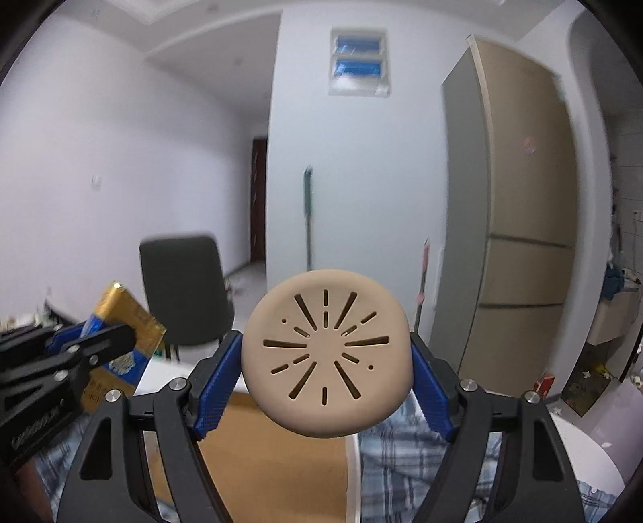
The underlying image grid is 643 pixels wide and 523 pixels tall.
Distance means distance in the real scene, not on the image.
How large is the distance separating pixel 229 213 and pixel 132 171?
1859 millimetres

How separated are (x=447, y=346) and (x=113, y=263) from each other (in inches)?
88.95

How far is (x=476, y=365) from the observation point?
805mm

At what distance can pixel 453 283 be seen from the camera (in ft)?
3.368

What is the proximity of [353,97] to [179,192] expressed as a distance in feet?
6.427

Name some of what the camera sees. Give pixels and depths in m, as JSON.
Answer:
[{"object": "checked blue cloth", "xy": [401, 451], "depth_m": 0.218}, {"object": "gold pack", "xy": [142, 329], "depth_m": 0.131}]

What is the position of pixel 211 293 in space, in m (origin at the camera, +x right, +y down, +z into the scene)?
(-0.477, 0.105, 1.002)

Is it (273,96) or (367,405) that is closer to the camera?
(367,405)

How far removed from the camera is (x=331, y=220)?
49.03 inches

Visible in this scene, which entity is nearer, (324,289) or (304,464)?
(324,289)

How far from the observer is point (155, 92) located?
1.407 meters

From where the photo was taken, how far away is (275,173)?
1.224 metres

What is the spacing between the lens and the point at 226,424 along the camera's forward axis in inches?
10.38

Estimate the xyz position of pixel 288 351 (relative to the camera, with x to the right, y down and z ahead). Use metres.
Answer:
(-0.014, 0.036, 0.103)

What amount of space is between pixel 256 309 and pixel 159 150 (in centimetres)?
243.1

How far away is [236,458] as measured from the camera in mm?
215

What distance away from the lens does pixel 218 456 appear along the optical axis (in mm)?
210

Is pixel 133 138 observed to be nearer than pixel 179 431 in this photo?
No
